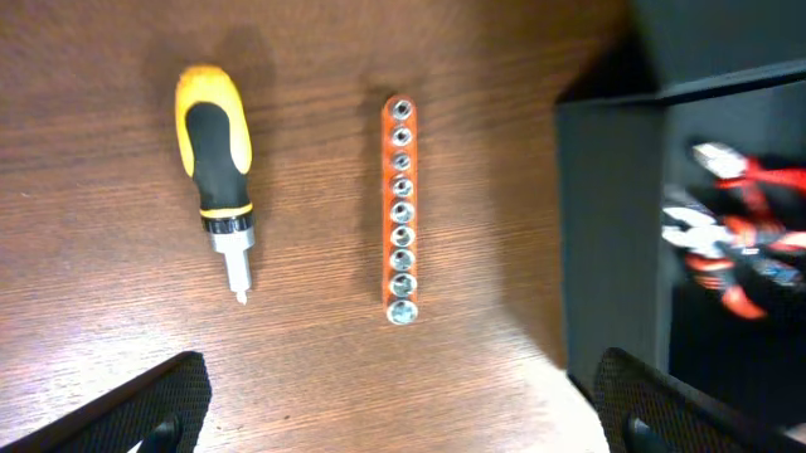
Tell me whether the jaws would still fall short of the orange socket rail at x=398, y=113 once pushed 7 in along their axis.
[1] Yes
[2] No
2
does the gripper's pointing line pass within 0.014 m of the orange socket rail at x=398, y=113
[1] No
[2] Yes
1
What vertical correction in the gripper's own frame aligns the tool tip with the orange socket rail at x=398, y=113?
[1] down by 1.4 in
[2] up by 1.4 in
2
